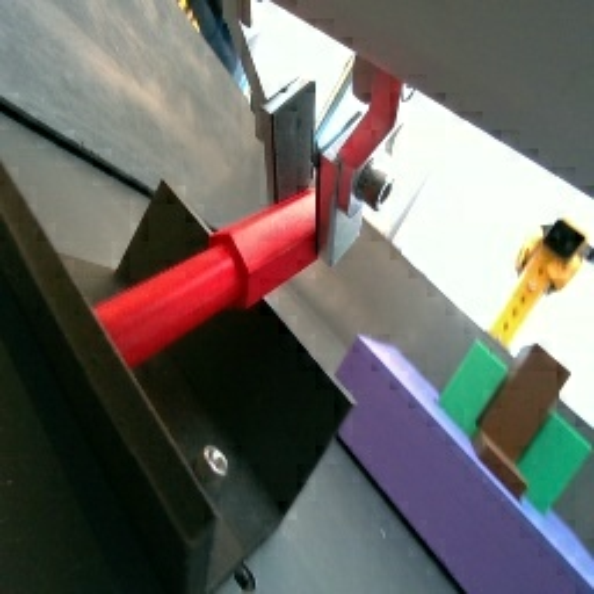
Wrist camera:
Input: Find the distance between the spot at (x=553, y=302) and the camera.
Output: I'd estimate 104.2 centimetres.
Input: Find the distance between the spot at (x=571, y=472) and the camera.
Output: I'd estimate 27.9 centimetres.
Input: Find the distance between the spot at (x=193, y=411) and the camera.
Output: I'd estimate 14.1 centimetres.
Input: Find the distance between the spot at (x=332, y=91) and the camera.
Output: I'd estimate 216.7 centimetres.
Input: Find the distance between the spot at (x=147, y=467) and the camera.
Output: I'd estimate 6.2 centimetres.
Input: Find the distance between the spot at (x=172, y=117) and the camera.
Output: I'd estimate 40.1 centimetres.
